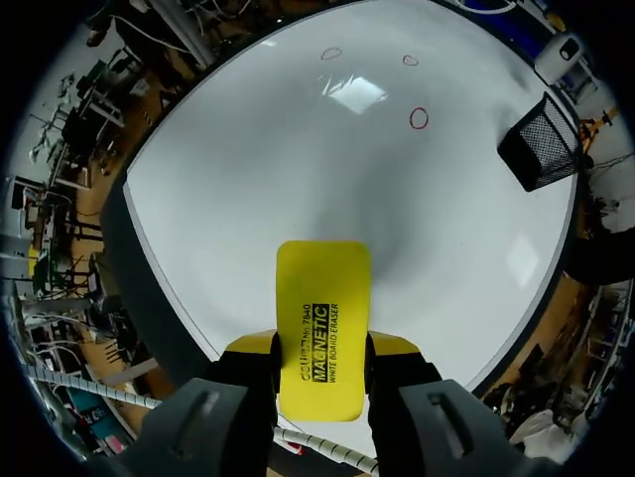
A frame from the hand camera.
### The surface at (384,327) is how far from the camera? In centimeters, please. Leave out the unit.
17.4

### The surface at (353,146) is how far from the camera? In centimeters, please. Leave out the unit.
19.1

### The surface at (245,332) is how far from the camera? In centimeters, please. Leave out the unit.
18.8

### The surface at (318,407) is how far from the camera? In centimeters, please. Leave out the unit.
8.4

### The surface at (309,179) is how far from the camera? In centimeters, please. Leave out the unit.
19.3

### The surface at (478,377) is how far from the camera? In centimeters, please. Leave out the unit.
15.3

